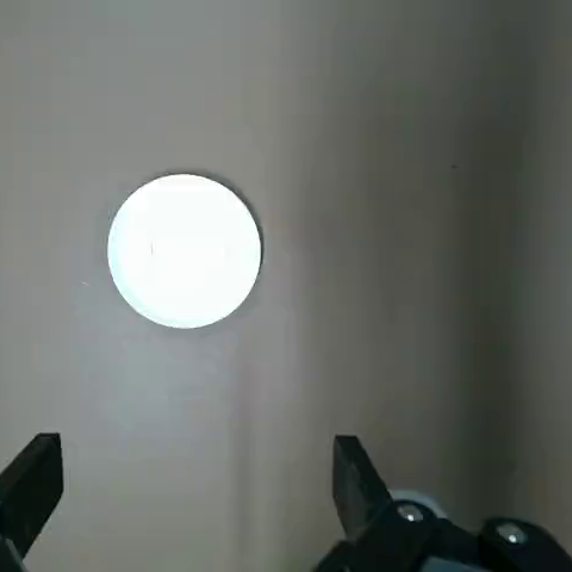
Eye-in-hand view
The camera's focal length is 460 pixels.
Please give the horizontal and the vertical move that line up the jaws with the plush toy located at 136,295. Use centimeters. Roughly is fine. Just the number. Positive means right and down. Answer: no plush toy visible
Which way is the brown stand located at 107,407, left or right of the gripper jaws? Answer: not in the image
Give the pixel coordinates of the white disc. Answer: 185,249
